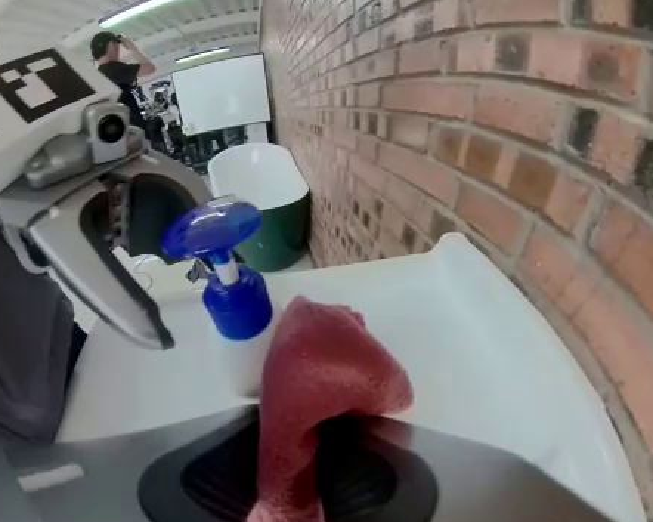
Can you tell if the red terry cloth at pixel (316,365) is more than 0.06 meters away from the camera? Answer: Yes.
Estimate how far from the lens pixel (423,132) is. Use a full sentence. Answer: The camera's distance to pixel (423,132) comes out to 0.342 meters.
distance from camera to pixel (412,133)? Use a full sentence. Answer: The distance between the lens and pixel (412,133) is 0.368 meters.
How much distance separates the camera from pixel (98,300)? Use a full sentence. Answer: In this image, the depth of pixel (98,300) is roughly 0.065 meters.
If I drew a straight line from pixel (412,133) to the red terry cloth at pixel (316,365), how long would it be? Use a full sentence. Answer: The vector from pixel (412,133) to the red terry cloth at pixel (316,365) has a length of 0.419 meters.
